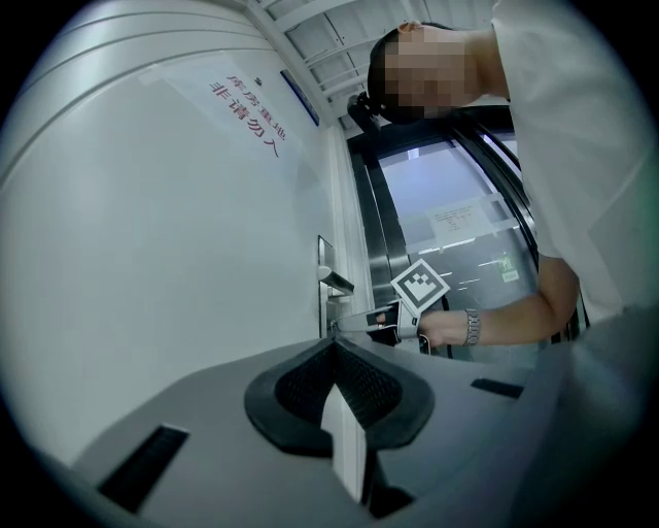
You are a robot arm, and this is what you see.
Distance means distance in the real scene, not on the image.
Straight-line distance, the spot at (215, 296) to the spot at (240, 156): 20.0 cm.
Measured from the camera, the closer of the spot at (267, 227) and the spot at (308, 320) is the spot at (267, 227).
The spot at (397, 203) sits 86.6 cm from the camera.
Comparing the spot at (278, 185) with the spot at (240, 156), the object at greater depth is the spot at (278, 185).
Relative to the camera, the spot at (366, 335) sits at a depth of 24.5 cm.
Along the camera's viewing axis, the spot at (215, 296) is 13.3 cm out.
